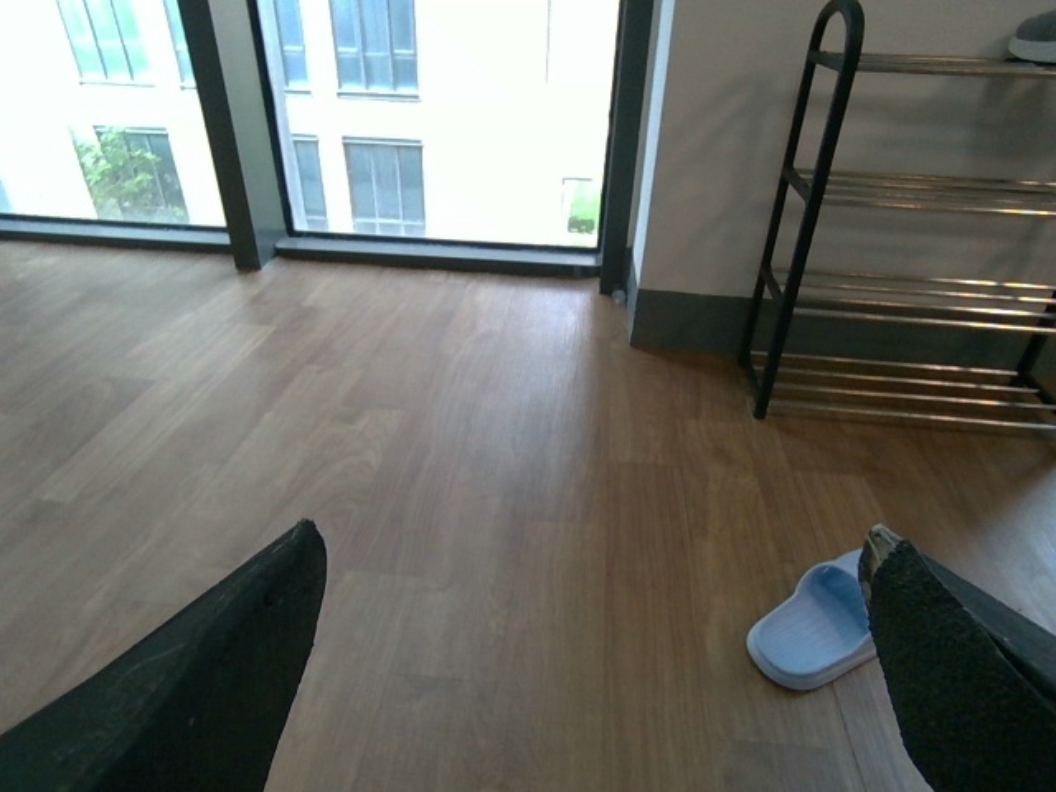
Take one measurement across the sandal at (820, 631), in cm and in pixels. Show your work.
Real size ≈ 9.3 cm
Opposite edges: (797, 588), (844, 673)
Size in pixels = √((844 - 797)² + (673 - 588)²) = 97 px
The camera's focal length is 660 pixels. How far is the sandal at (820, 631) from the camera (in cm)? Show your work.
Distance from the camera = focal length × real size / size in pixels = 660 × 9.3 / 97 = 63.3 cm
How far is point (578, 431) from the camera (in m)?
1.02
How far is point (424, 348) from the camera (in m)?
1.25
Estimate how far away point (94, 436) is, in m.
1.00
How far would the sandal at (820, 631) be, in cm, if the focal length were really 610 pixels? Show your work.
Distance from the camera = focal length × real size / size in pixels = 610 × 9.3 / 97 = 58.5 cm
